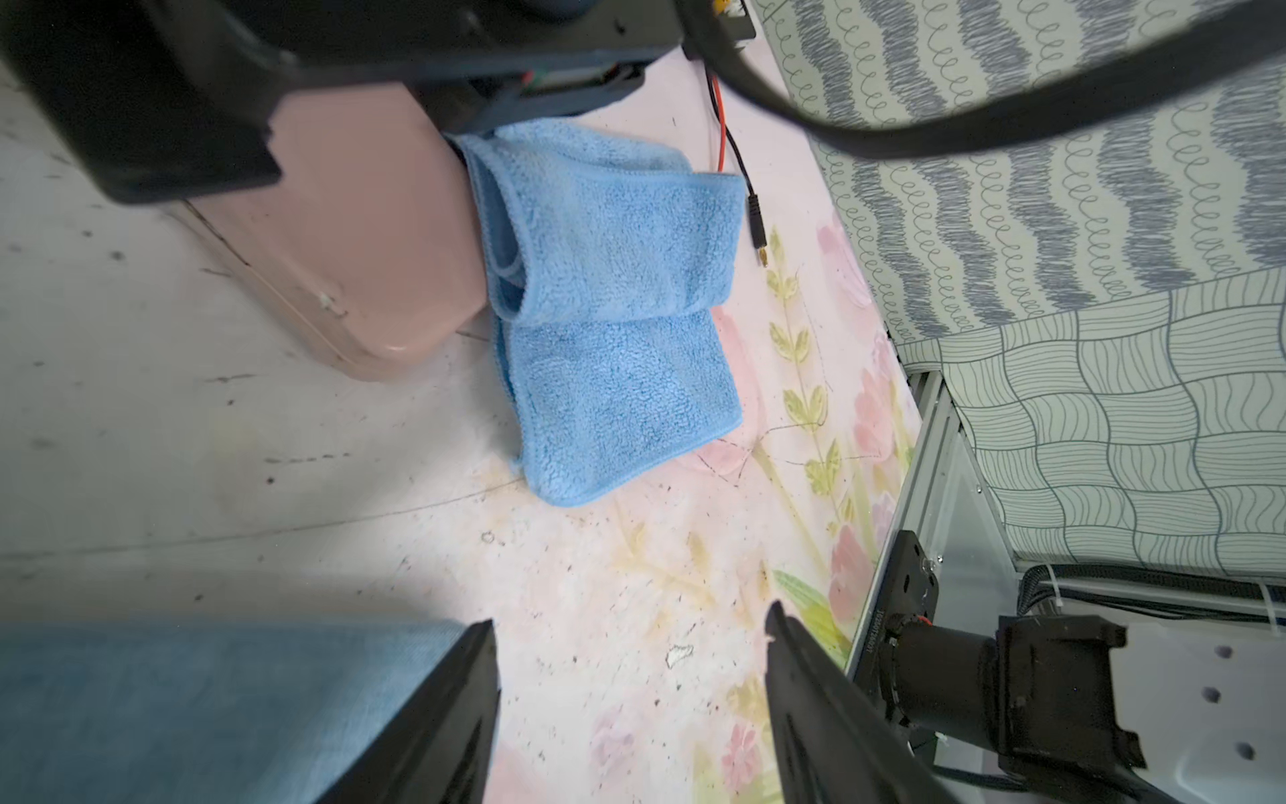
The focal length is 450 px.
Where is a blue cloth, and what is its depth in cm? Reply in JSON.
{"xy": [609, 230], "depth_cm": 18.1}
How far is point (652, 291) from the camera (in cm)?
19.4
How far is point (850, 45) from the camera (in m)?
0.402
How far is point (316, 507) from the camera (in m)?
0.138
